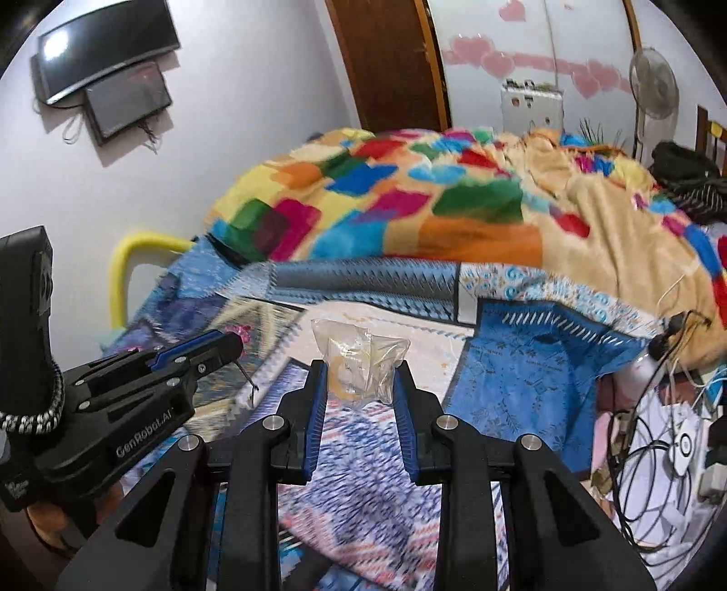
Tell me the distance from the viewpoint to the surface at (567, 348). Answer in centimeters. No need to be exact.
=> 27 centimeters
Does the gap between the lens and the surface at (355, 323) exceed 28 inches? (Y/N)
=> N
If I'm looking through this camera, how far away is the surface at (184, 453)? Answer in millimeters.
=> 58 millimeters
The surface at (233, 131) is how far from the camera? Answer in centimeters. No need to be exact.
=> 127 centimeters
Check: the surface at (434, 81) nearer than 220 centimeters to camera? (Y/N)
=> Y
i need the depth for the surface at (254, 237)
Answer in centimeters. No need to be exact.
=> 61 centimeters
